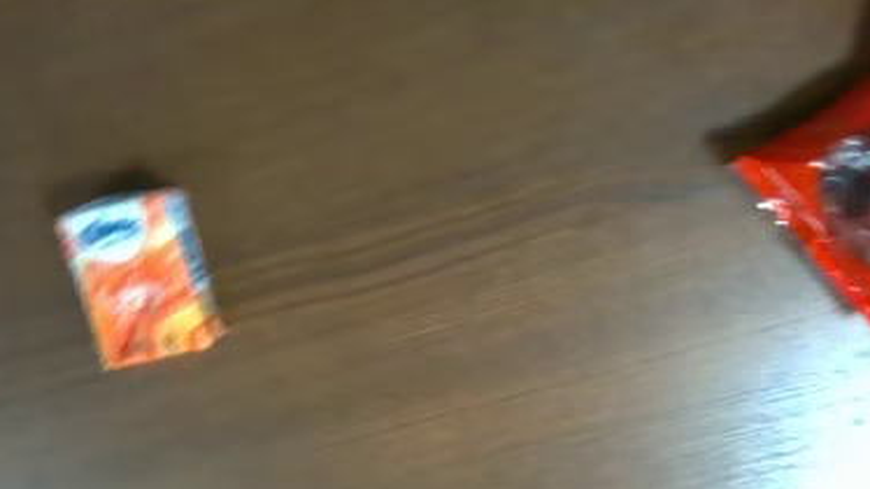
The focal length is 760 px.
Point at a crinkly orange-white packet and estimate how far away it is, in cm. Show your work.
Position in the image: (129, 241)
Opposite edges: (116, 196), (163, 357)
Apparent span = sqrt((163 - 116)^2 + (357 - 196)^2) = 168 px
Real span ≈ 7.7 cm
Depth = focal length * real span / apparent span = 760 * 7.7 / 168 = 34.8 cm
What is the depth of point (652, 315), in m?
0.362
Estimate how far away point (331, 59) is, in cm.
34.0
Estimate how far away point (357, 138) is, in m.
0.348
